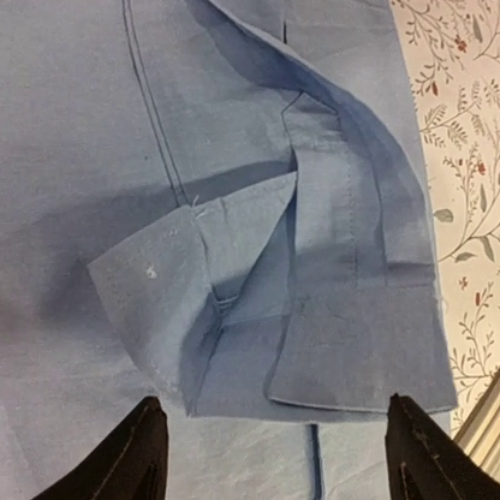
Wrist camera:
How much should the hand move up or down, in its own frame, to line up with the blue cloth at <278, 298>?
2.2 cm down
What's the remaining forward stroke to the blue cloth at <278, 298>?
7.8 cm
